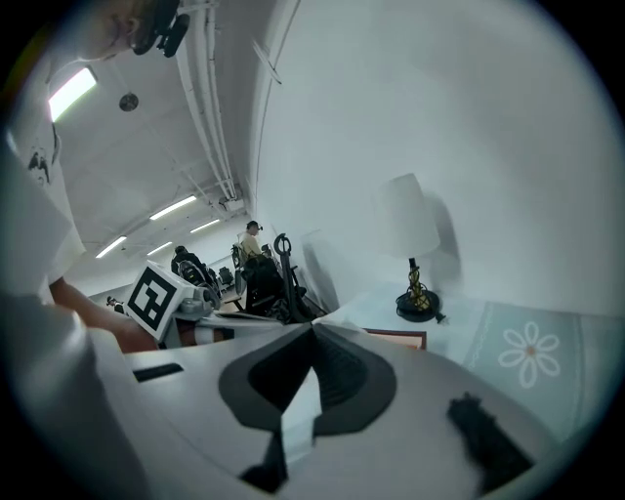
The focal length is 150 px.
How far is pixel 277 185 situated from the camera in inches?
54.37

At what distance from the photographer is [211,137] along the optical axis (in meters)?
1.38

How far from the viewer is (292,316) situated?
1019 mm

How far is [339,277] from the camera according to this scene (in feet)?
3.41

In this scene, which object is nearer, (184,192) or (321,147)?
(321,147)

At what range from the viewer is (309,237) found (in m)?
1.24

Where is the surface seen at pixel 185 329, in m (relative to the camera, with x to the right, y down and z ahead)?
(-0.145, 0.091, 0.123)

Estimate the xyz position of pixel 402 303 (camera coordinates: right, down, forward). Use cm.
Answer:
(27.2, 16.3, 39.2)

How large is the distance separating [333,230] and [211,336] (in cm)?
78.8

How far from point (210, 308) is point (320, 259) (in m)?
1.04

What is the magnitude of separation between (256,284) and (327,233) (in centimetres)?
99.3

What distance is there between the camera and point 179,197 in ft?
9.44

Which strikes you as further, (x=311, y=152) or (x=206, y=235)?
(x=206, y=235)

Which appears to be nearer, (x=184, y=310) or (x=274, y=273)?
(x=184, y=310)

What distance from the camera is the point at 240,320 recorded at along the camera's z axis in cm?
16.1

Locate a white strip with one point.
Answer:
(298, 405)

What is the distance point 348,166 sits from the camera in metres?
0.55

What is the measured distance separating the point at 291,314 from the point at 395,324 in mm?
815
